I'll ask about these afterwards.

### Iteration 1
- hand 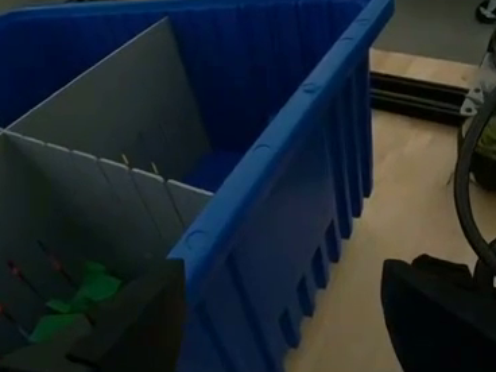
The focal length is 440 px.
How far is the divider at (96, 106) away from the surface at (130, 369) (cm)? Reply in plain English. The Euclidean distance from the divider at (96, 106) to the surface at (130, 369) measures 39.3 centimeters.

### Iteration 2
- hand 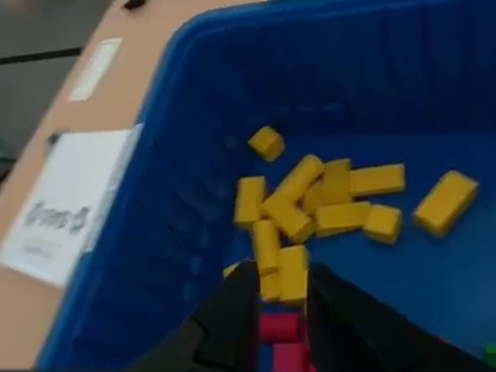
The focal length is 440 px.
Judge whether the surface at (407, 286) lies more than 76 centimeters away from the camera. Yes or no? No

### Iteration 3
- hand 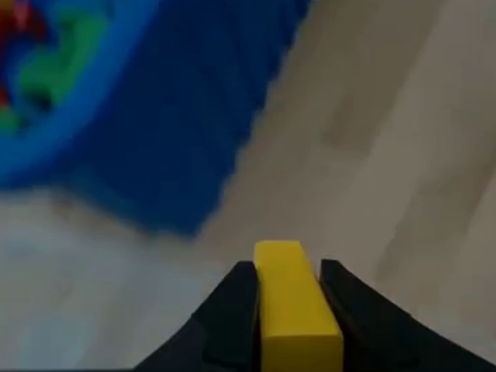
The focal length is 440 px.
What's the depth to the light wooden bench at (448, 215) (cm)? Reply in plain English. The range from the camera to the light wooden bench at (448, 215) is 31.2 centimeters.
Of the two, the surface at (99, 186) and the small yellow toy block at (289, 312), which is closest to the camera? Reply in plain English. Comparing how far the surface at (99, 186) and the small yellow toy block at (289, 312) are from the camera, the nearer is the small yellow toy block at (289, 312).
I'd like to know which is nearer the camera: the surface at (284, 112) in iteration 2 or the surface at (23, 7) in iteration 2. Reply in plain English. Looking at the surface at (284, 112) in iteration 2 and the surface at (23, 7) in iteration 2, the camera sits closer to the surface at (284, 112) in iteration 2.
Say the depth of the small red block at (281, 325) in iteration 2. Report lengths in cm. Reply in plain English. Along the camera's viewing axis, the small red block at (281, 325) in iteration 2 is 45.2 centimeters out.
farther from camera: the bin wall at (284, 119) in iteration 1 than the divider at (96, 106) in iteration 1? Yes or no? No
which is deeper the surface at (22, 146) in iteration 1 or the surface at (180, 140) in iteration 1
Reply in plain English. Of the surface at (22, 146) in iteration 1 and the surface at (180, 140) in iteration 1, the one sitting further away is the surface at (180, 140) in iteration 1.
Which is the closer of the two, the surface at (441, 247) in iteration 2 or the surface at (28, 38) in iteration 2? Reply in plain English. Checking the surface at (441, 247) in iteration 2 against the surface at (28, 38) in iteration 2, the one with less depth is the surface at (441, 247) in iteration 2.
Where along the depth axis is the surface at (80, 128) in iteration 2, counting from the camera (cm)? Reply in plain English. From the lens, the surface at (80, 128) in iteration 2 is about 93.3 centimeters away.
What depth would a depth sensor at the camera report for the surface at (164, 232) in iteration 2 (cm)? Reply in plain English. The distance between the lens and the surface at (164, 232) in iteration 2 is 44.0 centimeters.
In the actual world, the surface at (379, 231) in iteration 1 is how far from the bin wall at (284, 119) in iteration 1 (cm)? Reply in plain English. The straight-line distance between the surface at (379, 231) in iteration 1 and the bin wall at (284, 119) in iteration 1 is 30.6 centimeters.
